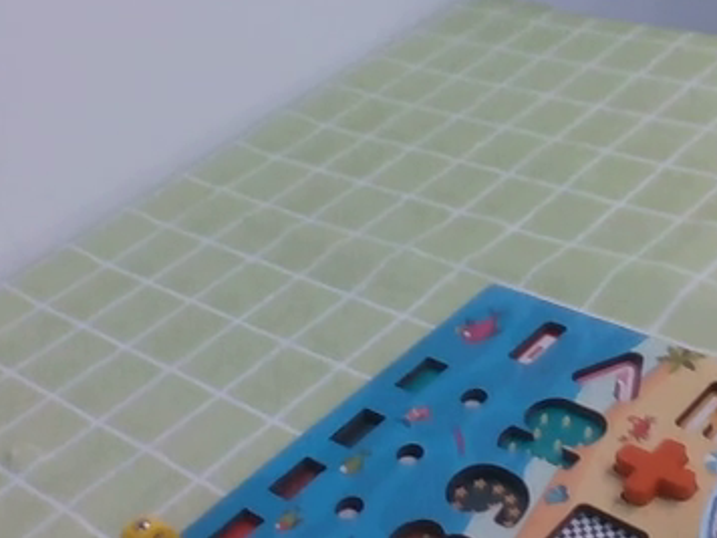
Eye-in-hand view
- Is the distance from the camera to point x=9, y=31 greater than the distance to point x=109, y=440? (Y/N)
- Y
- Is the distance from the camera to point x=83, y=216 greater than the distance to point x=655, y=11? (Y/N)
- N
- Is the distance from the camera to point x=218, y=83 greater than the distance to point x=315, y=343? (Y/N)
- Y
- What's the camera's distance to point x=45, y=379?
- around 26.2 in
